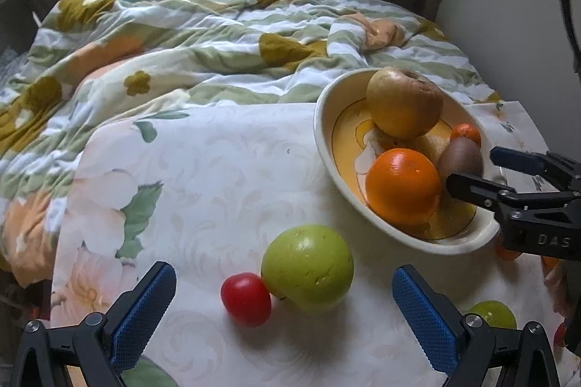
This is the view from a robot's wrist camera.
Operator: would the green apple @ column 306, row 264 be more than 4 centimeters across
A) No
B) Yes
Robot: B
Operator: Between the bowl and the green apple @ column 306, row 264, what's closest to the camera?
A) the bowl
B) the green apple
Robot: B
